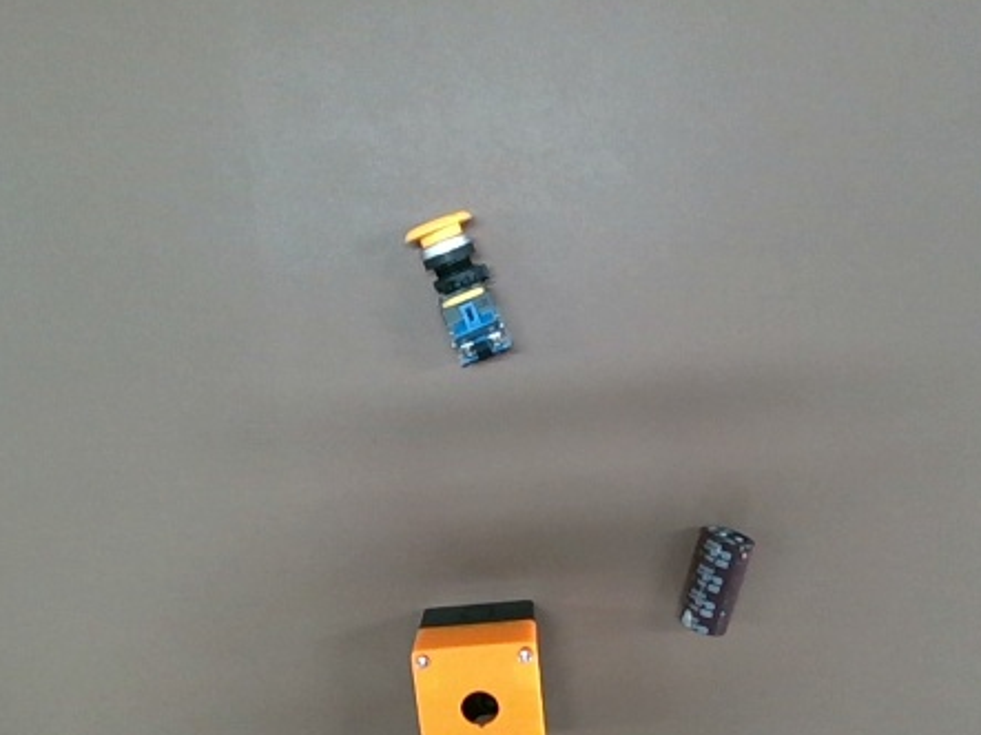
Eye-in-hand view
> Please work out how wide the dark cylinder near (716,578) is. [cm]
Best guess: 3.3 cm.
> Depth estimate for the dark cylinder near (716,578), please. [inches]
20.2 in from the camera.
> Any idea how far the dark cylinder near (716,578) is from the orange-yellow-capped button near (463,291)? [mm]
It comes to 225 mm.
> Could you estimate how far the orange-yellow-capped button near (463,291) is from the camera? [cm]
Its depth is about 46.1 cm.
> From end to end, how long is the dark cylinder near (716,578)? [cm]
7.0 cm or so.
